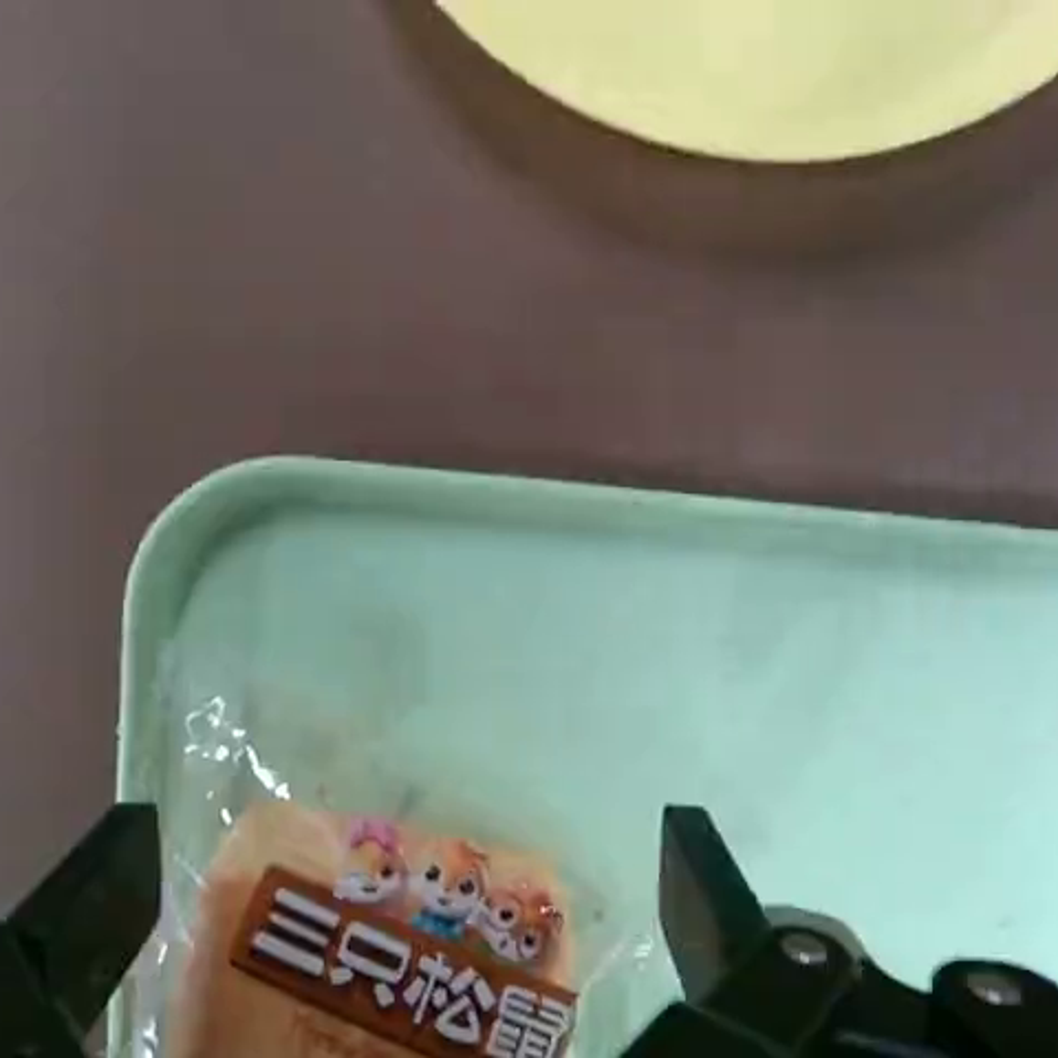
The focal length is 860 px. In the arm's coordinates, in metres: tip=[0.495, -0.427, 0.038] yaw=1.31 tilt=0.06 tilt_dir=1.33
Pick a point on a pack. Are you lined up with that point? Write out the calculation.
Pack: pixel (402, 946)
Going straight down, the gripper lands at: (414, 818)
Gap right in the picture ≈ -0.002 m
Gap up in the picture ≈ -0.017 m
Picture right, in the arm's axes = (cos(yaw), sin(yaw)) = (cos(1.31), sin(1.31)) = (0.258, 0.966)
Picture up, in the arm's axes = (-sin(yaw), cos(yaw)) = (-0.966, 0.258)
Move = gap right · picture right + gap up · picture up = -0.002 · (0.258, 0.966) + (-0.017) · (-0.966, 0.258) = (0.016, -0.006) m
New position = tip + move = (0.495, -0.427) + (0.016, -0.006) = (0.511, -0.433) m
Length of the move = √(0.016² + (-0.006)²) = 0.017 m
Lined up (within 0.02 m)? 0.017 < 0.02, so yes
